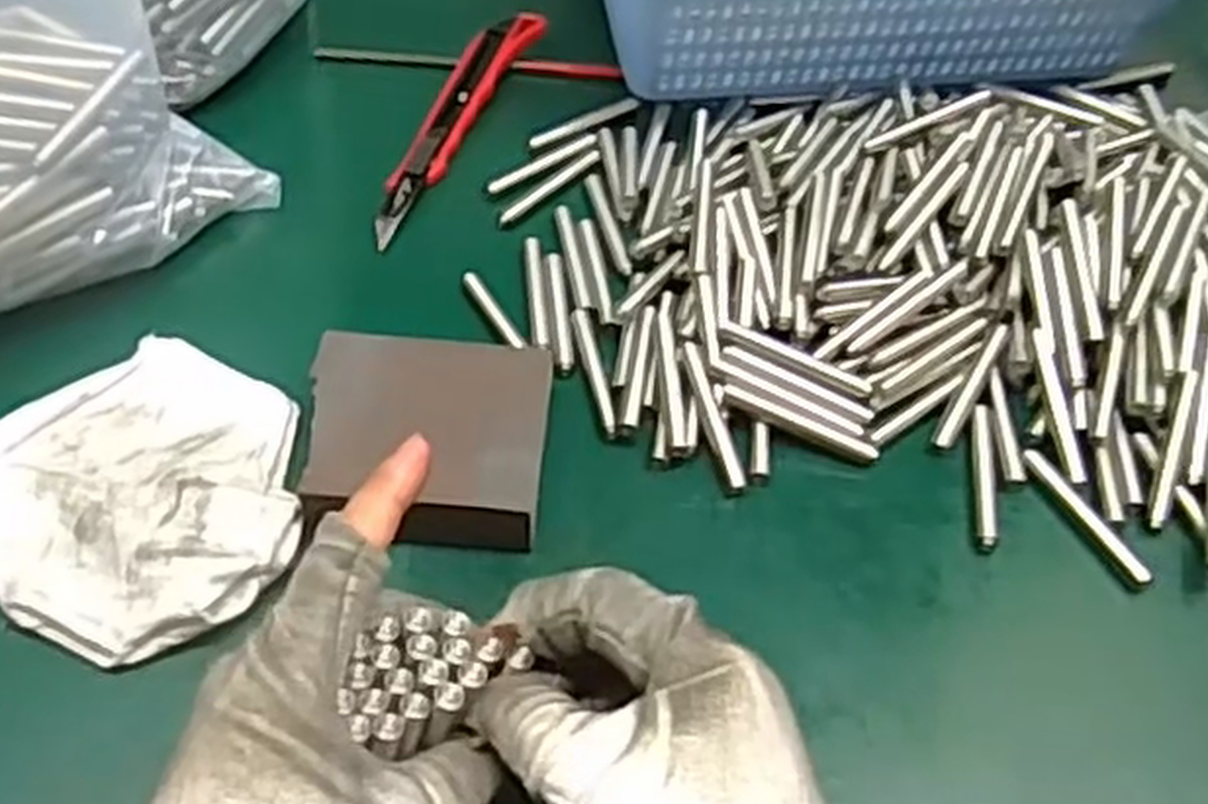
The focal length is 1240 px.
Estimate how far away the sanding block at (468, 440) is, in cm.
42.2
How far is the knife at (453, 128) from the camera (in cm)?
54.7
